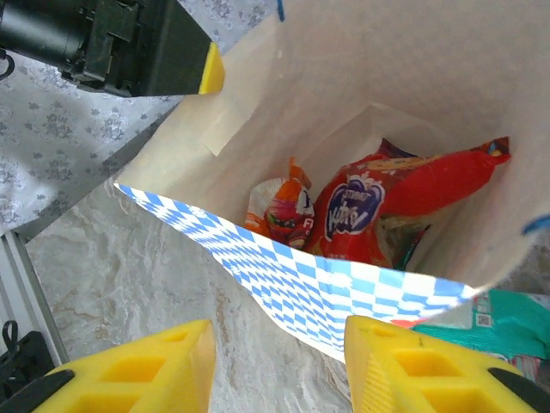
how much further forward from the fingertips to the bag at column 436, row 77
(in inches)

11.2 inches in the pointing direction.

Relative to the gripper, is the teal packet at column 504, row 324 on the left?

no

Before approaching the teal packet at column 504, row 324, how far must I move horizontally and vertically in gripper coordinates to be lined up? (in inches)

It's 8.5 inches right and 6.4 inches down.

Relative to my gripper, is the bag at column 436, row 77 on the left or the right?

Right for the bag at column 436, row 77.

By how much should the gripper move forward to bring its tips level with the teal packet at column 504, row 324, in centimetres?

16.7 centimetres forward.

